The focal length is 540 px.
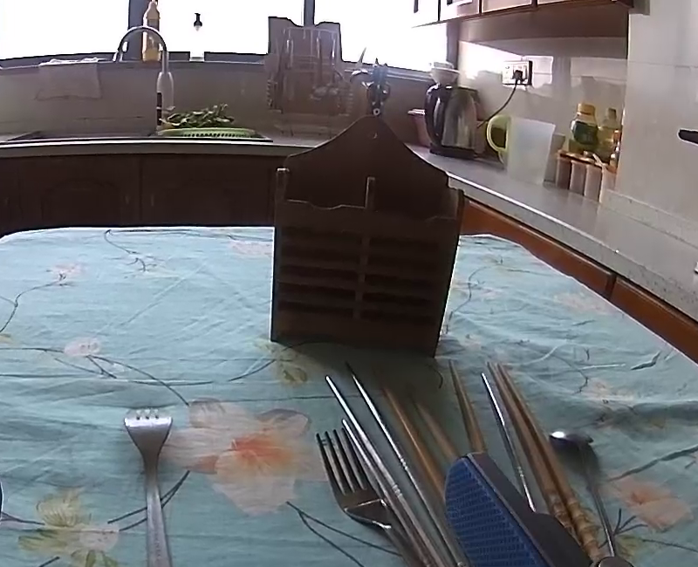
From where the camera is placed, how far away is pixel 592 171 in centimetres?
133.0

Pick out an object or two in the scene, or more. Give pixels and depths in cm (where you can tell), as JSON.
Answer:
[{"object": "lone steel fork", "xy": [159, 536], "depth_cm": 19.7}, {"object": "teal floral cloth", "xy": [61, 336]}, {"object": "sink", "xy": [124, 136]}, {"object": "brown wooden utensil holder", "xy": [364, 266]}]

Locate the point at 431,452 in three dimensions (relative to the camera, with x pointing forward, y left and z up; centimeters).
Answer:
(27.7, -4.5, -8.6)

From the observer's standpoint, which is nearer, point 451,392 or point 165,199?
point 451,392

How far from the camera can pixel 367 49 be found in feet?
6.24

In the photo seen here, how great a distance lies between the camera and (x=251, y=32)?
1.81 metres

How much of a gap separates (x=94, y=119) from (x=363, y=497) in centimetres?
172.8

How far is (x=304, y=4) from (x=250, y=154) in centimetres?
87.3

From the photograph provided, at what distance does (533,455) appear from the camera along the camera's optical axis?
27.5 cm

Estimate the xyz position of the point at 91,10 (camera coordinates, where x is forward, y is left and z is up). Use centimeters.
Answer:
(169.7, 89.5, 103.1)

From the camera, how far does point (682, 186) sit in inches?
40.84

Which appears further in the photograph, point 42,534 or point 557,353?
point 557,353

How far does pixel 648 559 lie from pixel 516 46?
1.99 m

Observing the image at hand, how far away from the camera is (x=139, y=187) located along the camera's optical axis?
128.7 centimetres

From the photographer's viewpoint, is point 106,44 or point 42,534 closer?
point 42,534

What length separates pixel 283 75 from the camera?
171.7 centimetres

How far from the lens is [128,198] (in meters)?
1.29

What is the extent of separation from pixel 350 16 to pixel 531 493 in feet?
6.36
